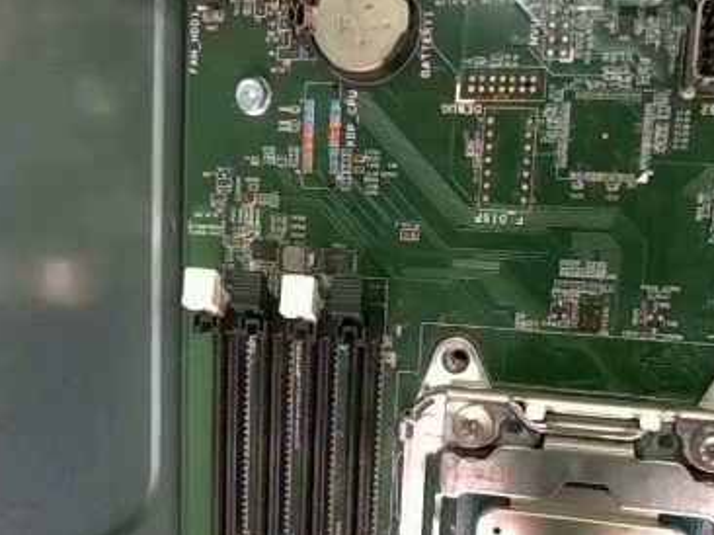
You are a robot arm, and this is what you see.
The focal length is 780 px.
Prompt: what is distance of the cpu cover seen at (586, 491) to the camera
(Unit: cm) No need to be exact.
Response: 15

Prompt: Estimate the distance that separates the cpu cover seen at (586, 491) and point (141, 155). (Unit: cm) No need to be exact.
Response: 11

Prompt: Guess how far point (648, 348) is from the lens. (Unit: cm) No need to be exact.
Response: 15

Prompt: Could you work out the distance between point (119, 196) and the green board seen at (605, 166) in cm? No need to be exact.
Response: 9

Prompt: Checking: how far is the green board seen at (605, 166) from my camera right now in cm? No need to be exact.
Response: 15

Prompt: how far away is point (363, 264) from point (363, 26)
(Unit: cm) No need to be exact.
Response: 5

